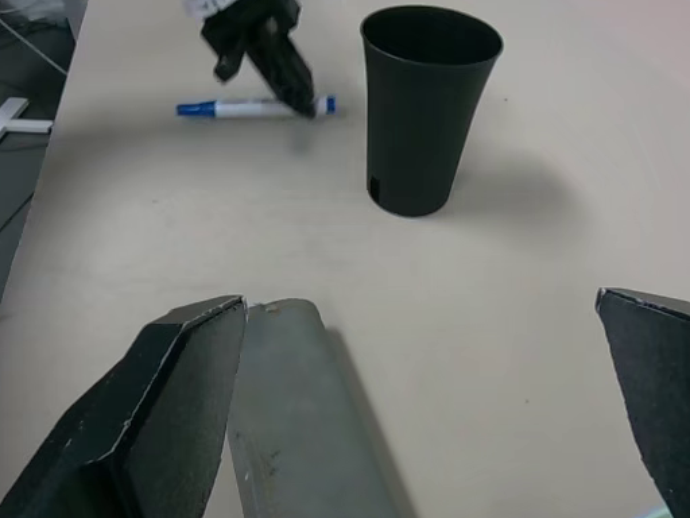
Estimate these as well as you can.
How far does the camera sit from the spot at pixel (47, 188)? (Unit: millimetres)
353 mm

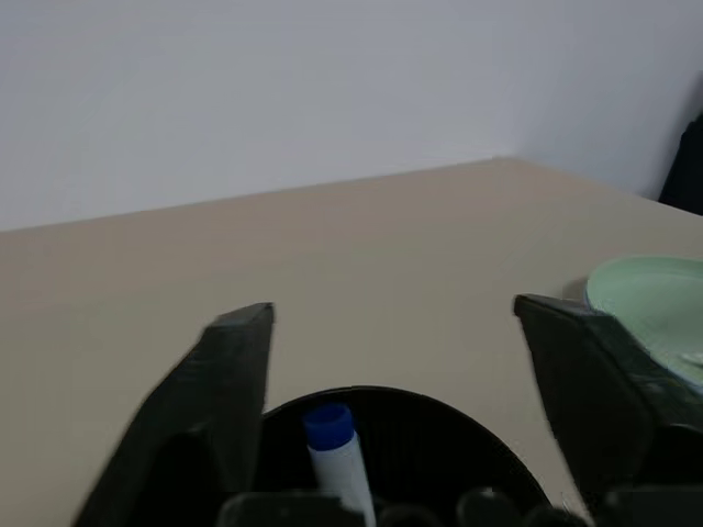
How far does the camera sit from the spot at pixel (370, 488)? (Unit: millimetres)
203 mm

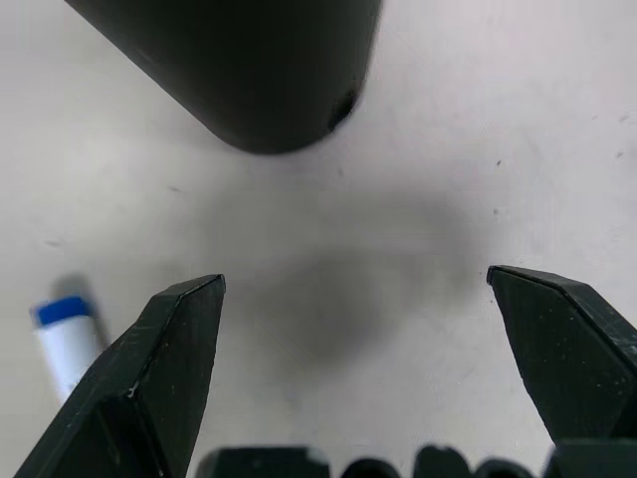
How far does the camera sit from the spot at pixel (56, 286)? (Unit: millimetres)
136 mm

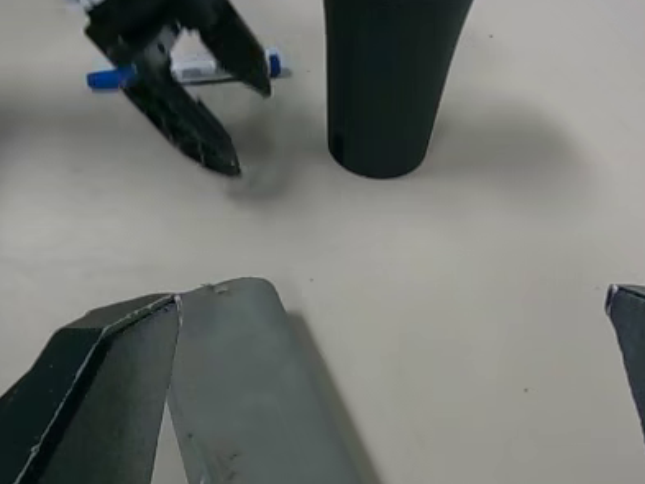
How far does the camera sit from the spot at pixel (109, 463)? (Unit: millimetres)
74 mm

